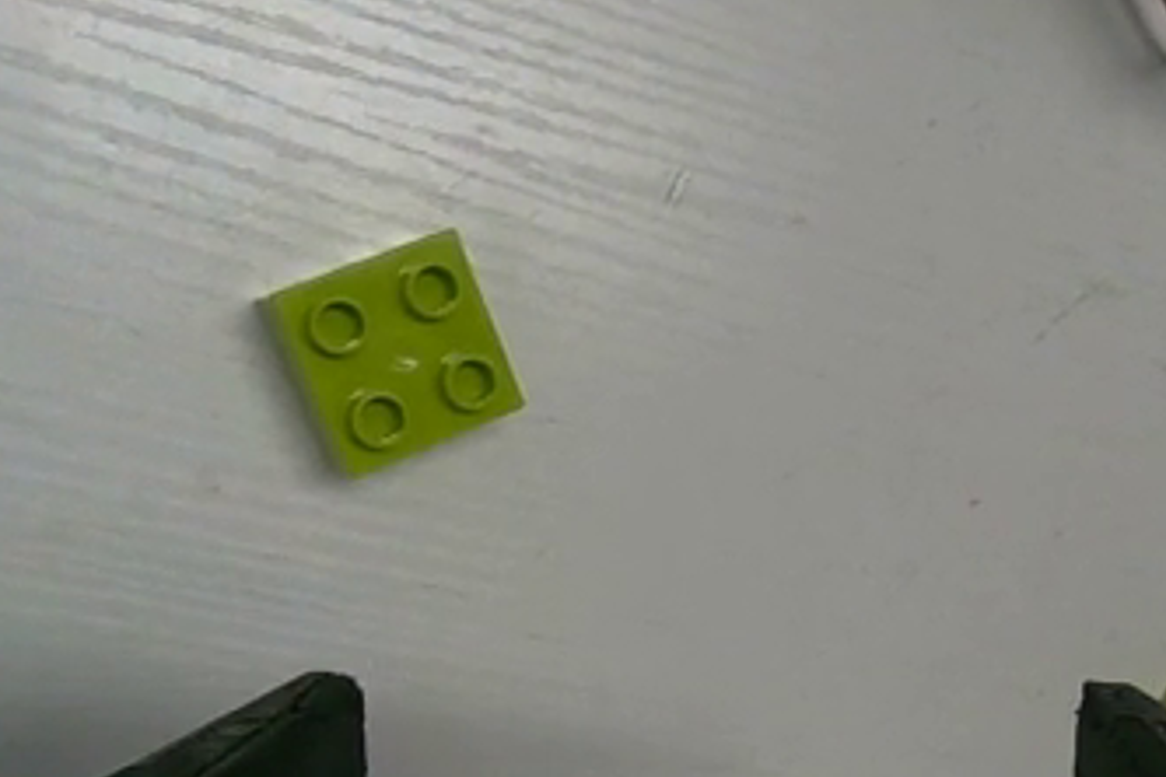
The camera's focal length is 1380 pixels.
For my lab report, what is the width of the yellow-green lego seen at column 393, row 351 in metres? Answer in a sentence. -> The yellow-green lego seen at column 393, row 351 is approximately 0.032 metres in width.
